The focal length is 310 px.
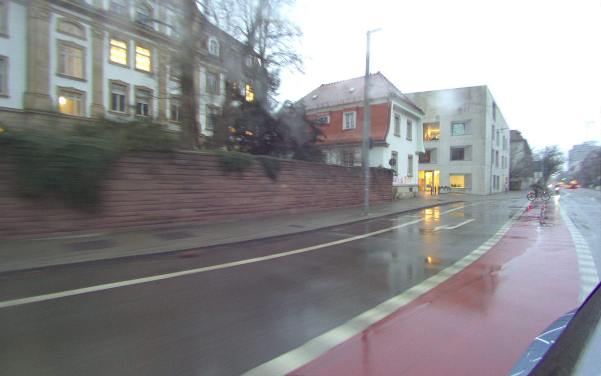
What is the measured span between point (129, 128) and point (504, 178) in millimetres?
60351

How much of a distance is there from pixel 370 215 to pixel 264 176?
5.24 metres

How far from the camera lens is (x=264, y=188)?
12.7 metres

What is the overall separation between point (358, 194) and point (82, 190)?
14566 mm

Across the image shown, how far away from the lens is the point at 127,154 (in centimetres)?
900

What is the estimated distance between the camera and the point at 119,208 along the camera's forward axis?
888cm

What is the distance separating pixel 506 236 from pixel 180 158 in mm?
10153

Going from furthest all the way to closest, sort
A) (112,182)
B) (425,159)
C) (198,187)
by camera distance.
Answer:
1. (425,159)
2. (198,187)
3. (112,182)

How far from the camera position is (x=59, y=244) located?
7.18 meters

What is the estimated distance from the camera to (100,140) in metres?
8.45

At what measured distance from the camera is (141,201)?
9258mm

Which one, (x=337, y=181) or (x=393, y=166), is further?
(x=393, y=166)

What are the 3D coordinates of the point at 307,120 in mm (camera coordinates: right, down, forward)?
(680, -3650, 18388)

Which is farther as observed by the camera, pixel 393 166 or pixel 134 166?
pixel 393 166

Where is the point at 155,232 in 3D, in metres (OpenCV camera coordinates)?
(-4.02, 1.31, 8.83)

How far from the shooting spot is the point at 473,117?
40.6 metres

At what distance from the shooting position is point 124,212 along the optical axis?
29.4 ft

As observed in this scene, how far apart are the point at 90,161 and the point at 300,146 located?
9878 millimetres

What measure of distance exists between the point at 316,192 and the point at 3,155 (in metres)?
11.6

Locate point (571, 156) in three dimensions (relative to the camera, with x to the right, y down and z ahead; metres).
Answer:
(67.76, -6.64, 76.53)

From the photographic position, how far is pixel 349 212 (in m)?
15.0

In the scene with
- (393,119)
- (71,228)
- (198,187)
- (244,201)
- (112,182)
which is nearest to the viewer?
(71,228)

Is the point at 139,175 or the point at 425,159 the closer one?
the point at 139,175
